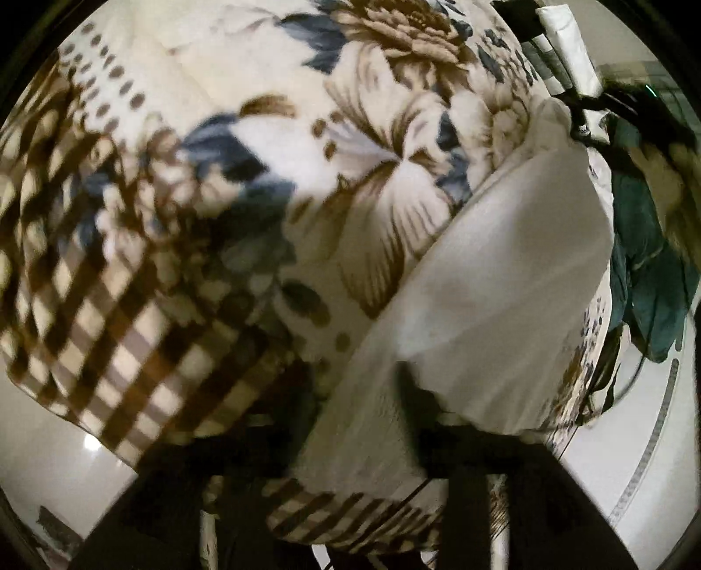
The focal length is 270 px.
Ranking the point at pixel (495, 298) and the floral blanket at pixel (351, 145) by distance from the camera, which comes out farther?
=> The point at pixel (495, 298)
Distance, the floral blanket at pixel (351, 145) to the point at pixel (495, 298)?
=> About 12.9 cm
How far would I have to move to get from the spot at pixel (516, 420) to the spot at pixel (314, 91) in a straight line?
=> About 29.9 cm
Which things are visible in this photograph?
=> A patterned blanket, a pale cloth, dark green fabric, dark gripper jaws, and a blurred mechanical device are visible.
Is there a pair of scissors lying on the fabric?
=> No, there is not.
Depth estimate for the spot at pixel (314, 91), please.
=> About 9.3 cm
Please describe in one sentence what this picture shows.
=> A wide-angle view from above a gripper shows a floral and checked blanket partly covered by a plain pale cloth, with dark green fabric and another dark mechanical device at the right.
